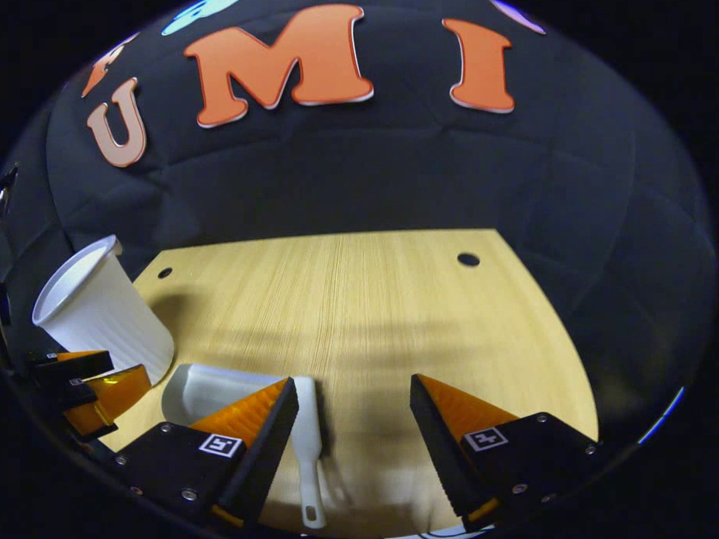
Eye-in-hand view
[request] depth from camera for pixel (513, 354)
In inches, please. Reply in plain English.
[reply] Measured from the camera, pixel (513, 354) is 11.5 in away.
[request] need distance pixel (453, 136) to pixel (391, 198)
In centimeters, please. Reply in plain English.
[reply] From pixel (453, 136) to pixel (391, 198) it is 20.2 cm.
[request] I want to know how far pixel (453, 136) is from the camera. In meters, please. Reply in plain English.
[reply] The distance between the lens and pixel (453, 136) is 0.388 m.
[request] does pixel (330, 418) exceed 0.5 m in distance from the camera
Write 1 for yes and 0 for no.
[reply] 0
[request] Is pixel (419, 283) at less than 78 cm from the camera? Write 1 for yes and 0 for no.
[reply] 1
